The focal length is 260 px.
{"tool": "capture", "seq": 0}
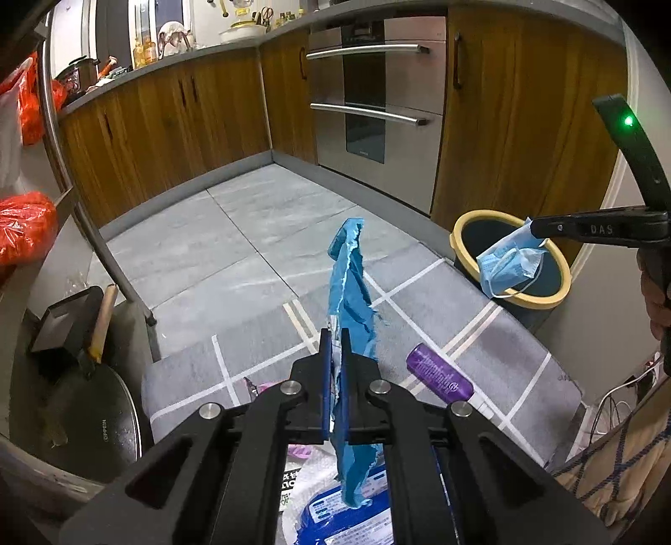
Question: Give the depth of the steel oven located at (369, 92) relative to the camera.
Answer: 25.5 inches.

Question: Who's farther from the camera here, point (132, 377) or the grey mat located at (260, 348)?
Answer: Point (132, 377).

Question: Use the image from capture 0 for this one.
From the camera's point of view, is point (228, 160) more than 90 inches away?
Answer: No.

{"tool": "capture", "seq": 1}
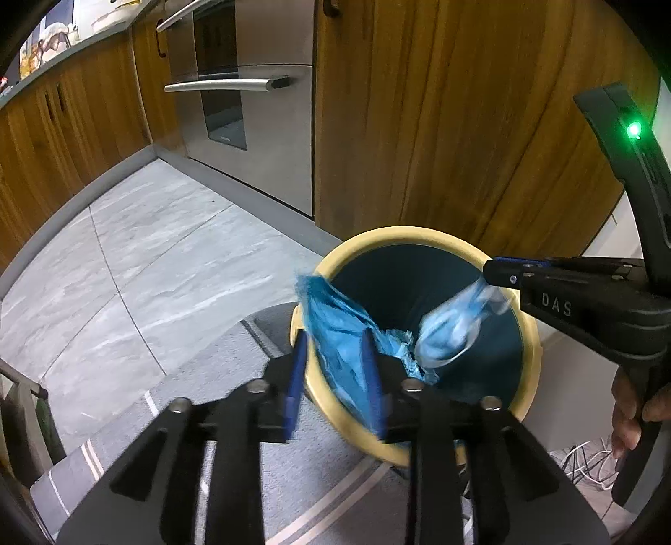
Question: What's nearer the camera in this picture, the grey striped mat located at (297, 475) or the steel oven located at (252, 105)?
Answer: The grey striped mat.

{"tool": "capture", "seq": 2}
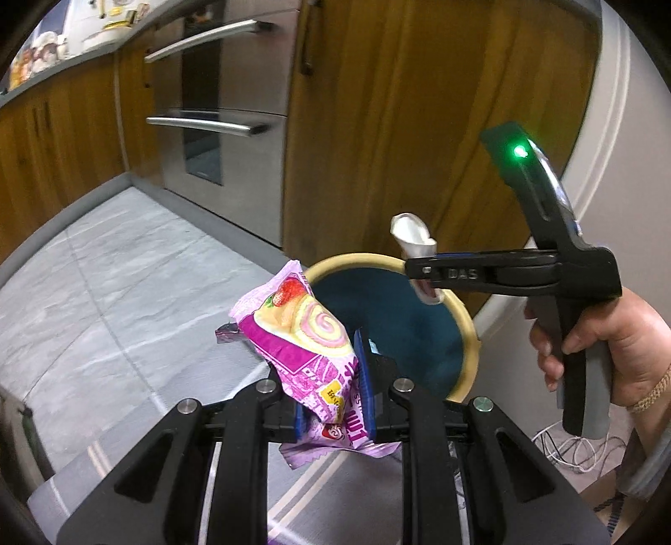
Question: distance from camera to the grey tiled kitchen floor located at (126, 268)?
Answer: 24.6 inches.

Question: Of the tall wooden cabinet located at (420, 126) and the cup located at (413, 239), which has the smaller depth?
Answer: The cup.

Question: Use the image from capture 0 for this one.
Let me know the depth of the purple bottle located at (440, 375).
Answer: 9.8 inches.

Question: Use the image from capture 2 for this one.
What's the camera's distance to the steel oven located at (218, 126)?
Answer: 16.4 inches.

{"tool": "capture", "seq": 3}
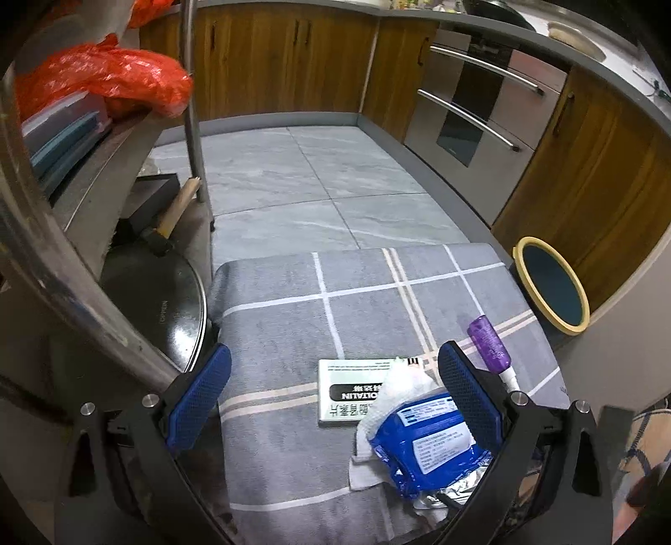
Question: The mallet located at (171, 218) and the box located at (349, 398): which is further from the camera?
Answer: The mallet.

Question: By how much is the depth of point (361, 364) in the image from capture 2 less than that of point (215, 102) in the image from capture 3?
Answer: 35.4 inches.

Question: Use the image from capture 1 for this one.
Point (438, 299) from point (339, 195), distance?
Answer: 9.5 inches.

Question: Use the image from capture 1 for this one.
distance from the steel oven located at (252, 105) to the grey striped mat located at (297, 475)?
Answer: 22.5 inches.

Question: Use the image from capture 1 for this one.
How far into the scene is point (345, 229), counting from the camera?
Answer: 19.1 inches.

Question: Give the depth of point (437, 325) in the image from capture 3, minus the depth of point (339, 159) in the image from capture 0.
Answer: -23.8 inches.

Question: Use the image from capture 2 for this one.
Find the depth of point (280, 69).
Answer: 13.1 inches.

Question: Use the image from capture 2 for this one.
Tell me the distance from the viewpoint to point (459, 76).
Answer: 8.8 inches.

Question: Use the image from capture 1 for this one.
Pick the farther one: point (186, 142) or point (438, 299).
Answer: Point (186, 142).

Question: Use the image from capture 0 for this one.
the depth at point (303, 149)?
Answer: 43.6 inches.

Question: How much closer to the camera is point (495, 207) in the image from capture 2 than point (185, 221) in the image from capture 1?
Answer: 15.2 inches.

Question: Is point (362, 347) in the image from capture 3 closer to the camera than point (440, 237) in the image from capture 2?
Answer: Yes.

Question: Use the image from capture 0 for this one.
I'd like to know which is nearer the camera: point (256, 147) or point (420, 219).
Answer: Point (420, 219).

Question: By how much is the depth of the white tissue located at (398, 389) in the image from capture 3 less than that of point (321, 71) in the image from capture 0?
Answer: 18.9 inches.

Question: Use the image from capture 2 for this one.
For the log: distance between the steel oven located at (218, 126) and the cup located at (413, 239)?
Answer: 17.4 inches.

